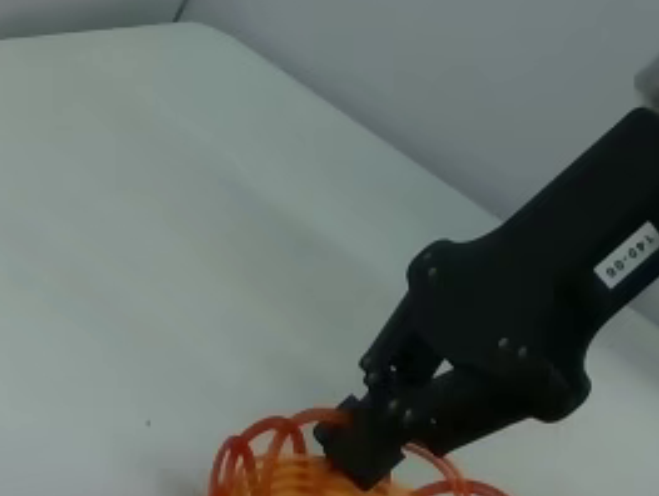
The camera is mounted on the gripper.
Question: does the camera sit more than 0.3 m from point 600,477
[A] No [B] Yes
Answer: [B] Yes

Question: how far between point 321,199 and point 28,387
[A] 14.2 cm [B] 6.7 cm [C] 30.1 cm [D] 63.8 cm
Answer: [C] 30.1 cm

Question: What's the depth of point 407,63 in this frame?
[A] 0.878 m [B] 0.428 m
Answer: [A] 0.878 m

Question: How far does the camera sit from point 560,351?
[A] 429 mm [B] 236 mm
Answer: [A] 429 mm

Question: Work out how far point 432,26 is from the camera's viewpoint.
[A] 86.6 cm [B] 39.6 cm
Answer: [A] 86.6 cm

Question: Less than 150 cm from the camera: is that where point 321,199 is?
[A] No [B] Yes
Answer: [B] Yes

